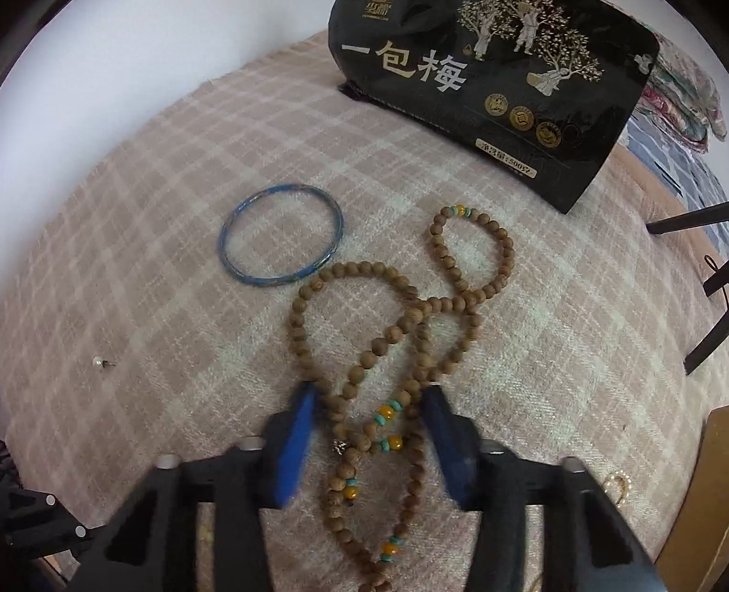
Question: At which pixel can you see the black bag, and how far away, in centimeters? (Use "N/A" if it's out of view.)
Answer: x=497, y=81, 13.2cm

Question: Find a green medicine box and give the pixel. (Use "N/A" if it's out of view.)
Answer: N/A

